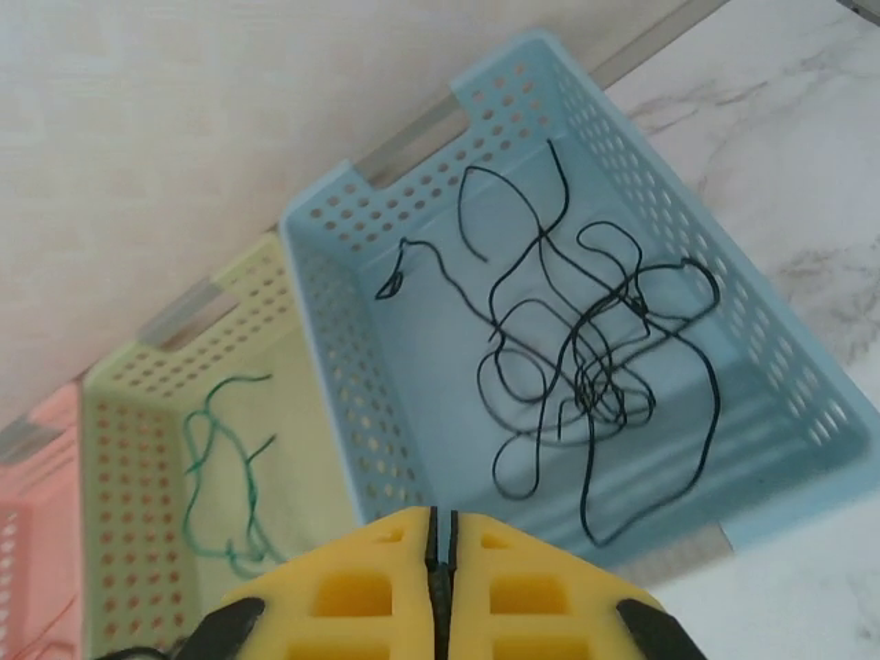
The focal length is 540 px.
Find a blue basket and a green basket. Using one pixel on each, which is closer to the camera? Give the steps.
Blue basket: pixel (792, 453), depth ≈ 25.9 cm
Green basket: pixel (151, 590), depth ≈ 37.2 cm
Compare the depths: 25.9 < 37.2
Answer: blue basket
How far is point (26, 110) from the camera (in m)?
0.291
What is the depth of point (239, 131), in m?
0.348
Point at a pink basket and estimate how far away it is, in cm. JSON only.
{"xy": [41, 556], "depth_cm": 49.7}
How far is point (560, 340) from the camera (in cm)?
33.3
